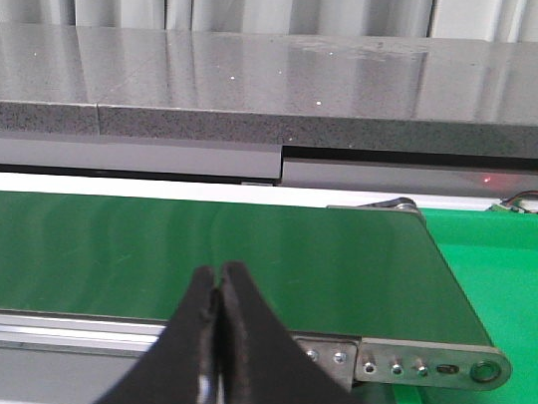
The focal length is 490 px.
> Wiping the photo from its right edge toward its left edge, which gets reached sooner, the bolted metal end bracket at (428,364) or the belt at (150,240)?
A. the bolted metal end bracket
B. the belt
A. the bolted metal end bracket
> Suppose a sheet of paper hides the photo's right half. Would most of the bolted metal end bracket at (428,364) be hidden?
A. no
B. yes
B. yes
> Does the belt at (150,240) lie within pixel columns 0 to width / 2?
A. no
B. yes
B. yes
